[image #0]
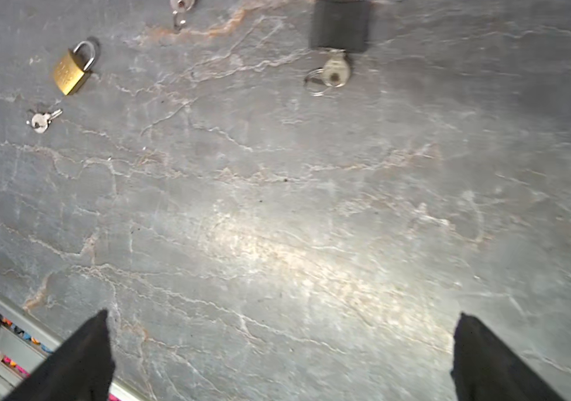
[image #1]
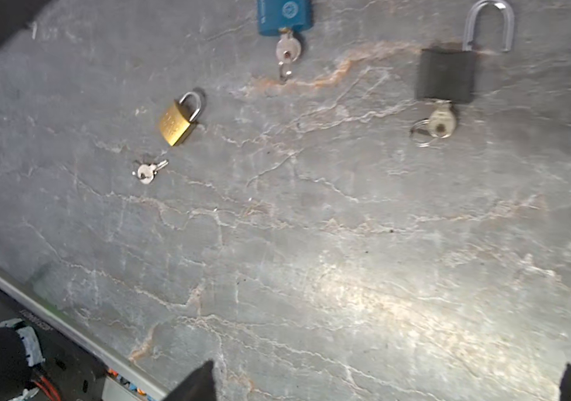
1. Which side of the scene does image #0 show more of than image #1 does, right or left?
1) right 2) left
1)
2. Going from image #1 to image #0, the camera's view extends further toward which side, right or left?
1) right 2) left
1)
